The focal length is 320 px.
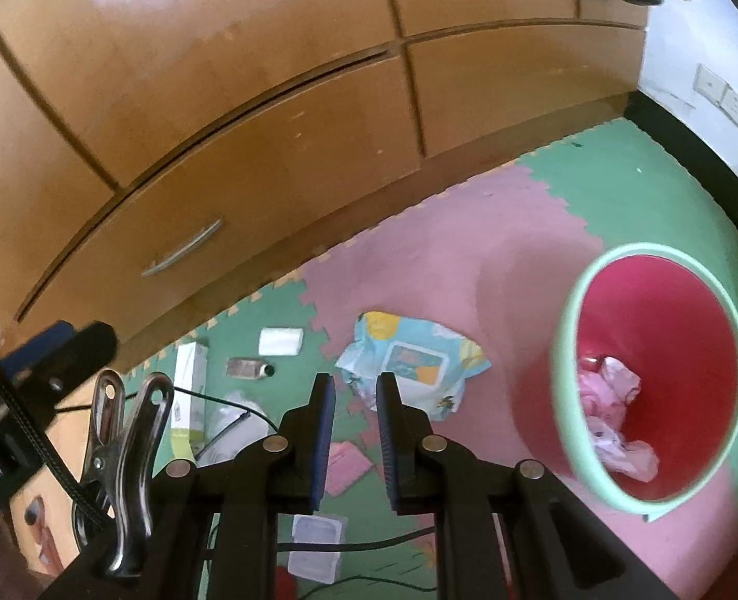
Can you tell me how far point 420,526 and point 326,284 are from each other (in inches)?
17.21

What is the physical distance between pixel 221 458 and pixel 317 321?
294 millimetres

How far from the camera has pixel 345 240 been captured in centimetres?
61.7

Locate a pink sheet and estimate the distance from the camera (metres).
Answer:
[347, 466], 0.413 metres

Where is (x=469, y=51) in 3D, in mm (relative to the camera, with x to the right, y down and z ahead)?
(149, -357, 339)

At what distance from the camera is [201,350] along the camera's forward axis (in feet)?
1.811

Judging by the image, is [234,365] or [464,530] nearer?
[464,530]

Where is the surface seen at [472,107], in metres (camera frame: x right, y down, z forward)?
(0.170, -0.311, 0.432)

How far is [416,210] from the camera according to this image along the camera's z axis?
2.012 feet

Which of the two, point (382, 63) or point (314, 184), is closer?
point (382, 63)

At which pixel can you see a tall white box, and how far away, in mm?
[188,366], 520 mm

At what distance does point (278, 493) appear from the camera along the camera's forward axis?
6.8cm

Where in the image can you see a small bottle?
(249, 367)

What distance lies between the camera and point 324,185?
444mm

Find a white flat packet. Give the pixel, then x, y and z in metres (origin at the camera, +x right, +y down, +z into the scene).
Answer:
(315, 565), at (-0.075, 0.395, 0.348)

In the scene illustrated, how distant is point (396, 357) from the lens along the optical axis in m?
0.475

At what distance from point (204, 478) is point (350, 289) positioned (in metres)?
0.504

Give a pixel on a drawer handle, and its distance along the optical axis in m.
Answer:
(182,251), 0.394 m

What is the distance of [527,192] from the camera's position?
0.576 metres

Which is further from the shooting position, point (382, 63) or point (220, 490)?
point (382, 63)

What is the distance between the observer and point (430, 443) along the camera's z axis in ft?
0.265

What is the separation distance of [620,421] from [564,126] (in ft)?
2.181
